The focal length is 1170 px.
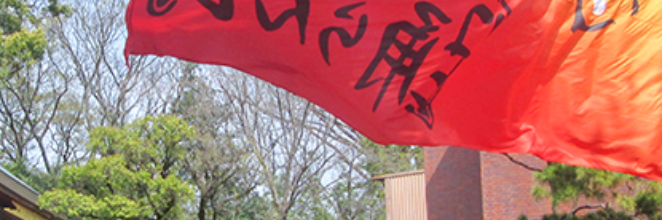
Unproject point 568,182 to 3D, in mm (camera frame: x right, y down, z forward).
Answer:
(3549, 1091, 18272)

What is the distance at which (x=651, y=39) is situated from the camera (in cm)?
705

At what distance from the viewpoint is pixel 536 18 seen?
7.08 m

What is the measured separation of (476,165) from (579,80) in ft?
68.6

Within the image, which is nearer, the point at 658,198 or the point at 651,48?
the point at 651,48

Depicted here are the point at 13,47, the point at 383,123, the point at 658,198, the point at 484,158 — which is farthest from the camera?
the point at 13,47

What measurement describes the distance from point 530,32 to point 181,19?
205 cm

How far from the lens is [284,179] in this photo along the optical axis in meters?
39.4

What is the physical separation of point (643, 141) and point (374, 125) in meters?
1.50

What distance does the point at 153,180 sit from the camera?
20.5 metres

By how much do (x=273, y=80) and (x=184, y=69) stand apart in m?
31.6

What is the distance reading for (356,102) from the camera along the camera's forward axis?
7021 mm

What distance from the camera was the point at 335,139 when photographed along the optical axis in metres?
40.6

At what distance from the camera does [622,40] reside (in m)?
7.05

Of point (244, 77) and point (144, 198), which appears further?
point (244, 77)

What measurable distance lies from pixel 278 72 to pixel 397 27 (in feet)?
2.51

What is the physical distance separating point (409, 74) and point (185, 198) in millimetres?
14115

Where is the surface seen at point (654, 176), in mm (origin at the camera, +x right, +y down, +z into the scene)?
(1782, 366, 6791)

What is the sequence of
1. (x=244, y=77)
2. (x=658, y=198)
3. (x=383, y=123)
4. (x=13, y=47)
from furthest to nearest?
(x=244, y=77), (x=13, y=47), (x=658, y=198), (x=383, y=123)

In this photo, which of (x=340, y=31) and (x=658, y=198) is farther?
(x=658, y=198)

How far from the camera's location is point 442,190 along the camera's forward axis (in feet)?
92.7

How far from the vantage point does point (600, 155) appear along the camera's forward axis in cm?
696

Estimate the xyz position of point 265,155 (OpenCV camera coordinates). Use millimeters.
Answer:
(-2223, 1547, 39849)
